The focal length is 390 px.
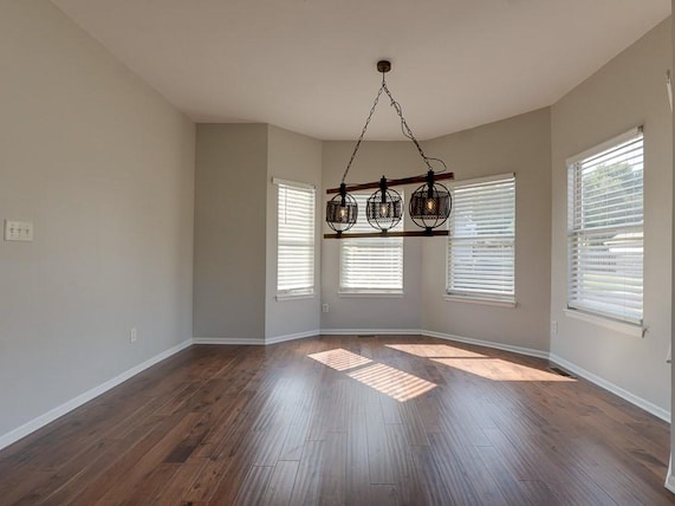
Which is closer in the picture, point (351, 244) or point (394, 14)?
point (394, 14)

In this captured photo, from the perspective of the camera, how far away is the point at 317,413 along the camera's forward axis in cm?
280

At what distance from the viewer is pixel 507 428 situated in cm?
254

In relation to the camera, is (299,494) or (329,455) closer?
(299,494)

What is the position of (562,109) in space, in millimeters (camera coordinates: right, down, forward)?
(2343, -1498, 3962)

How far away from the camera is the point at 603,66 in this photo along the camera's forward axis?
3.30 metres

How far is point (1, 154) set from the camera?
2305 millimetres

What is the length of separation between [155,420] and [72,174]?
1.85 meters

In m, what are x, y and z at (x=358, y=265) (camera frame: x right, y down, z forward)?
(0.31, 0.18, 5.52)

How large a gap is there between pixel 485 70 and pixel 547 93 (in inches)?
37.7

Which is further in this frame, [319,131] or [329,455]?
[319,131]

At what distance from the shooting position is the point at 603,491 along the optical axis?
6.11 ft

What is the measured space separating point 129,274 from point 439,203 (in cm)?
283

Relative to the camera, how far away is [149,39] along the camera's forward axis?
307 centimetres

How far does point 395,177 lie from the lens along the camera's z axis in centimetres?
540

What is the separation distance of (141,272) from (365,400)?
2434 mm

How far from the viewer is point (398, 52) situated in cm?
314

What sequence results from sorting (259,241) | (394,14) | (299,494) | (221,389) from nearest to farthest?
(299,494), (394,14), (221,389), (259,241)

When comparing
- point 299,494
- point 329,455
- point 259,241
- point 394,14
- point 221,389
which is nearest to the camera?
point 299,494

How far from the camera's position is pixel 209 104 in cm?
430

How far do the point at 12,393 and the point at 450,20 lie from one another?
371 centimetres

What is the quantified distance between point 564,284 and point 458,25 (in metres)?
2.69

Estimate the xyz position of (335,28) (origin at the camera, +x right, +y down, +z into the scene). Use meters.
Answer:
(-0.02, -1.65, 2.86)
